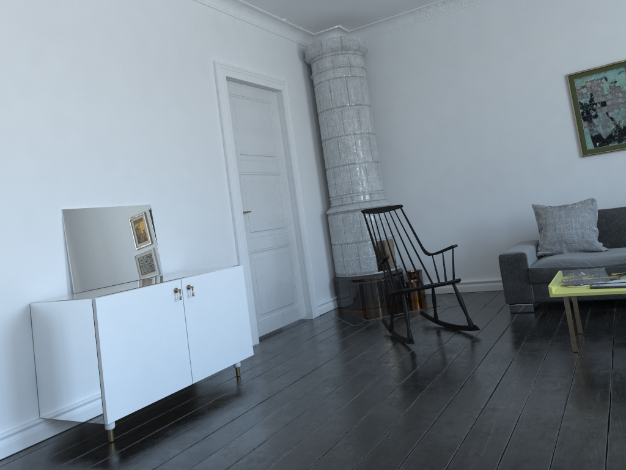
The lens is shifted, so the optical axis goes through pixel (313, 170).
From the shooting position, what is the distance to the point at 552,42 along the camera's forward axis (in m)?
5.31

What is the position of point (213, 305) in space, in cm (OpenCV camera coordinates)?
(-63, 85, 341)

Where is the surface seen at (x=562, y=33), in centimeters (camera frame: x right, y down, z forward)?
(244, -134, 527)

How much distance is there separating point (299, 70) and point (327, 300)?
254 cm

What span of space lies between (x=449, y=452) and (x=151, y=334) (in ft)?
5.48

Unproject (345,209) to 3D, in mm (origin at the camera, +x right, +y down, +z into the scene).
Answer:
(337, 408, 5655)

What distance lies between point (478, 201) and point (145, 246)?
350cm

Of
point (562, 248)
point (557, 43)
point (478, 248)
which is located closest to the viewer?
point (562, 248)

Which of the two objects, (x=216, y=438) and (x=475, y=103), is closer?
(x=216, y=438)

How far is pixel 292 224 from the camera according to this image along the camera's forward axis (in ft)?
18.0

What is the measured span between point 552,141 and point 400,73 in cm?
178

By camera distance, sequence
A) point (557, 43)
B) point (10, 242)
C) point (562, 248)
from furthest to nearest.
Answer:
point (557, 43) > point (562, 248) > point (10, 242)

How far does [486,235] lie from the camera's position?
560 cm

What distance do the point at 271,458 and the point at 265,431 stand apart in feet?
1.05

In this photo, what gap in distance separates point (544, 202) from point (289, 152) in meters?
2.60

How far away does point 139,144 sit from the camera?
151 inches

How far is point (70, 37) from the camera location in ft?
11.5

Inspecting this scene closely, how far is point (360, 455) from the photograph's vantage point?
2186mm

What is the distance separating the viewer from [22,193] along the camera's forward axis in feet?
9.99

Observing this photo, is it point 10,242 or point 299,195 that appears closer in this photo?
point 10,242

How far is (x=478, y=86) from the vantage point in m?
5.66

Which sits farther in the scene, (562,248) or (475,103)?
(475,103)

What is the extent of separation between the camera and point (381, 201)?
5.75 m
